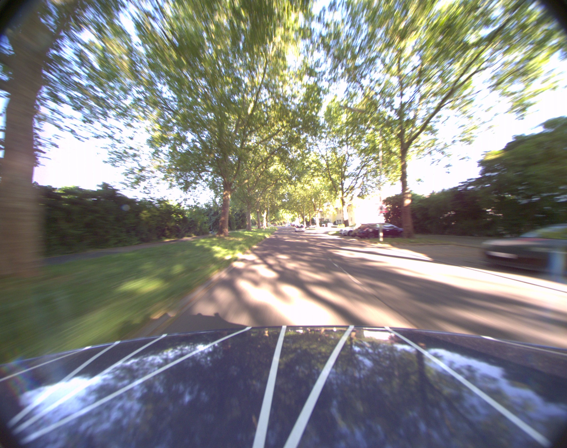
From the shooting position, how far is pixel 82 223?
11.6 meters

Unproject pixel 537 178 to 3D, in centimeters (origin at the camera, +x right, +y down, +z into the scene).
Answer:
(1278, -242, 1005)

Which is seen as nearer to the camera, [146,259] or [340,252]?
[146,259]

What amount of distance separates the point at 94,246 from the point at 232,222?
3029 centimetres

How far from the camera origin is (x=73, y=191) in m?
12.8

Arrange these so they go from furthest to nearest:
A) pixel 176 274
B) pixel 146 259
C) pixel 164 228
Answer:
pixel 164 228, pixel 146 259, pixel 176 274

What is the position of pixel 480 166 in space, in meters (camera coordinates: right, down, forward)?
(12.96, -3.98, 13.19)

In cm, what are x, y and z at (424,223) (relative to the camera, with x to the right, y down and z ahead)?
(1482, -25, 2109)

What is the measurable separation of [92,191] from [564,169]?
26125 millimetres

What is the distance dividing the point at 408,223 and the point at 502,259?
9.06 meters

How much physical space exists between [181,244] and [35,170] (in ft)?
32.4

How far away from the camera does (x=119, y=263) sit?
298 inches

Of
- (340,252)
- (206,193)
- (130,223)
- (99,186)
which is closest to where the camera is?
(340,252)

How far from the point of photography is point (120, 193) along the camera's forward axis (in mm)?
15067

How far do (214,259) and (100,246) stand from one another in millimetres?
9810

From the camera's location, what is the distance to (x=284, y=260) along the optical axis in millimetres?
8722

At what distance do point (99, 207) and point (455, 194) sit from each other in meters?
25.3

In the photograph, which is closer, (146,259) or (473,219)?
(146,259)

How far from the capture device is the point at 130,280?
5.48 meters

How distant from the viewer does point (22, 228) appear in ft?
15.1

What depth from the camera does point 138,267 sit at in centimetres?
696

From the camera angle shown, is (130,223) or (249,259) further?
(130,223)

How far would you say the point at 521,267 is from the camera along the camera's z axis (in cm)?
532
